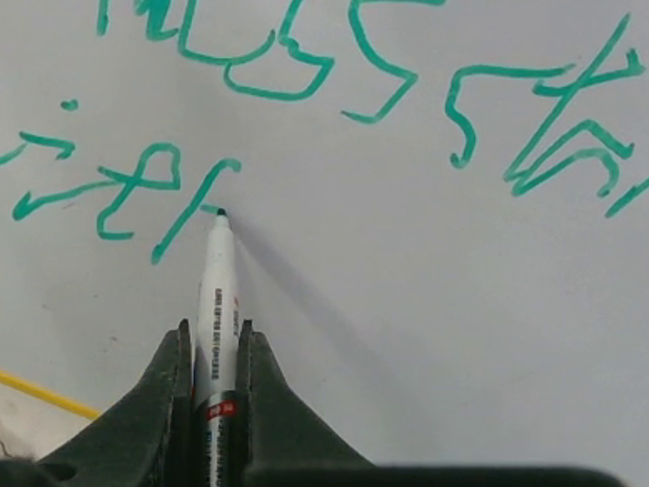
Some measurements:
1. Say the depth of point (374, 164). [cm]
It's about 18.4cm away.
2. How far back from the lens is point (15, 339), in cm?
Roughly 23.7cm from the viewpoint.
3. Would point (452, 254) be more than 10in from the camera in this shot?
No
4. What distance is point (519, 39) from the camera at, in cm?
I'd say 16.3cm.
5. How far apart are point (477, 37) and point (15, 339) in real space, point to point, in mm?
Roughly 191mm in a straight line.
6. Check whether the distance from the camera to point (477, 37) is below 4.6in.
No
